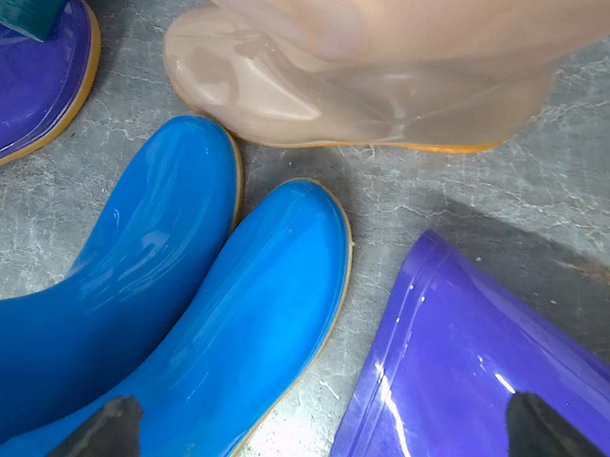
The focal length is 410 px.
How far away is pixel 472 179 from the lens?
0.255 m

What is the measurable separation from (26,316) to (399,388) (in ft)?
0.649

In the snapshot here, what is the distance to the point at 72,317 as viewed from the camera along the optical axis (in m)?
0.236

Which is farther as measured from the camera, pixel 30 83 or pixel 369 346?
pixel 30 83

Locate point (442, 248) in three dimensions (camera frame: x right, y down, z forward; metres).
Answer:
(0.076, 0.009, 0.224)

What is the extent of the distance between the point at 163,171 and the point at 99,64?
13.2cm

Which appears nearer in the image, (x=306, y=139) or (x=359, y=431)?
(x=359, y=431)

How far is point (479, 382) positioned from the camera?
20.9 cm

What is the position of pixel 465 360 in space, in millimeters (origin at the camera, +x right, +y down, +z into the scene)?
(82, 61, 211)

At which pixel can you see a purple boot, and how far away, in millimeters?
[480,388], 209 millimeters

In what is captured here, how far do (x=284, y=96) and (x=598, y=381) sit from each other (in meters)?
0.210

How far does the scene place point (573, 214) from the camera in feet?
0.786

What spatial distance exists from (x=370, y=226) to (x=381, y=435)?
11.3 cm

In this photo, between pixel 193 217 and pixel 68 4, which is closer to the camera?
pixel 193 217

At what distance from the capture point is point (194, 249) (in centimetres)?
26.4

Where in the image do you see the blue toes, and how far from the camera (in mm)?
(233,260), 248 mm

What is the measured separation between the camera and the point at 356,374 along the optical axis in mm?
271

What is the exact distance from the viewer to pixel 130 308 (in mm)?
250

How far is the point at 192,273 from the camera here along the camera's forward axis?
26.5cm
